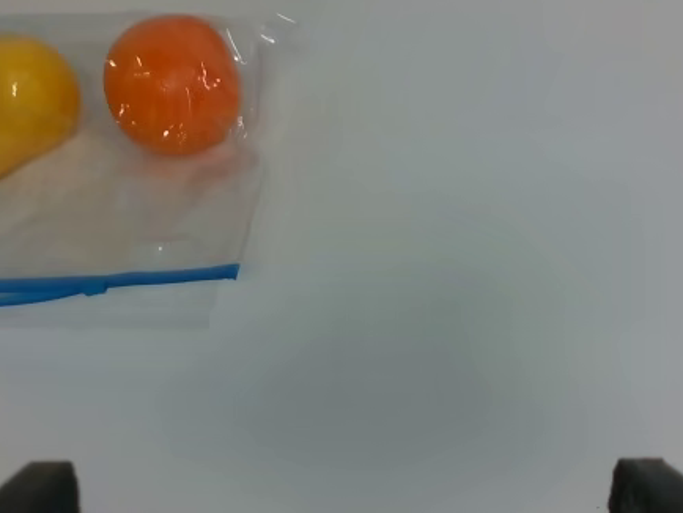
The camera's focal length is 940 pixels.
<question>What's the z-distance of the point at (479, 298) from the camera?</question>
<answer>399 mm</answer>
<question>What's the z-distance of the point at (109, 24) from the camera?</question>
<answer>516 mm</answer>
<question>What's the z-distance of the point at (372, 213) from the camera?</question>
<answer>429 mm</answer>
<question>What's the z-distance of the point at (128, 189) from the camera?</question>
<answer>438 mm</answer>
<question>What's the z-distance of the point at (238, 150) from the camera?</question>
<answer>456 mm</answer>
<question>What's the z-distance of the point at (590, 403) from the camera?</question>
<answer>365 mm</answer>
